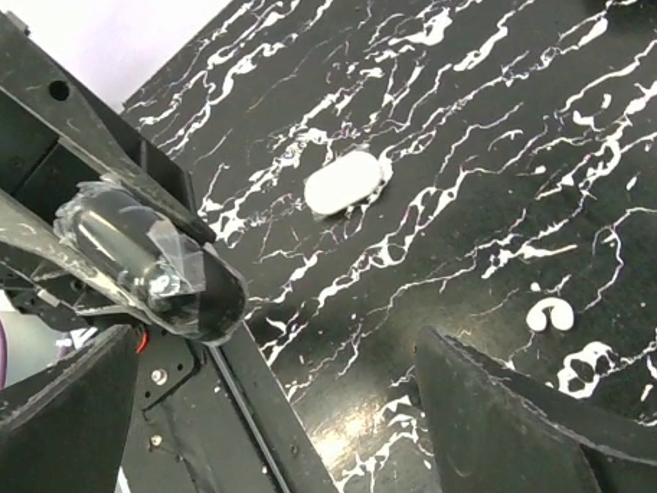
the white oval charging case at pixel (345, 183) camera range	46.8 cm
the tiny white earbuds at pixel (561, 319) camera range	36.7 cm
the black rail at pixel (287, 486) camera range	42.4 cm
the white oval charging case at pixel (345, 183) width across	3.9 cm
